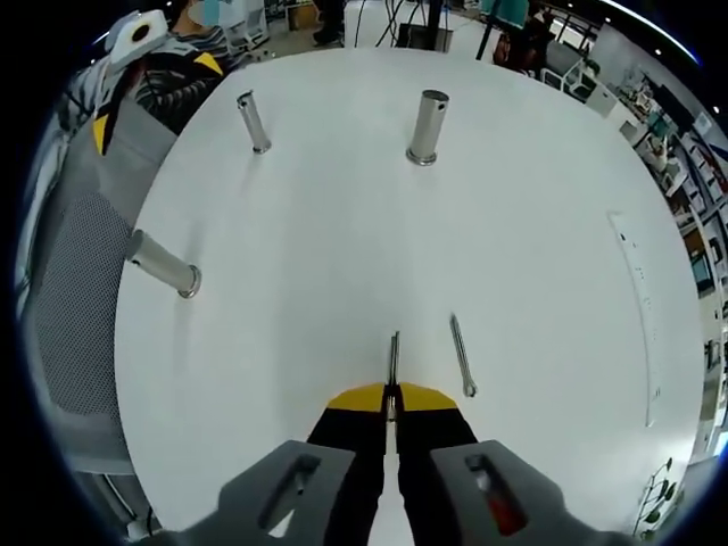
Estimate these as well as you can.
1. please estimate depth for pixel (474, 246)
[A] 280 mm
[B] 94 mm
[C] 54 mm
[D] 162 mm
D
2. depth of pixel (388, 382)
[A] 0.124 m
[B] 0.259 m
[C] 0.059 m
A
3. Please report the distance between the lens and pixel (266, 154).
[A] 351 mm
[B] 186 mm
B
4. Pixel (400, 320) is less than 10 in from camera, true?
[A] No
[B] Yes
B
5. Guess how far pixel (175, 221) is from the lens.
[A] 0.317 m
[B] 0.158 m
B
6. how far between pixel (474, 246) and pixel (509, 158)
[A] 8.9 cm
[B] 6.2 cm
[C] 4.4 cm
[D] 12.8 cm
D
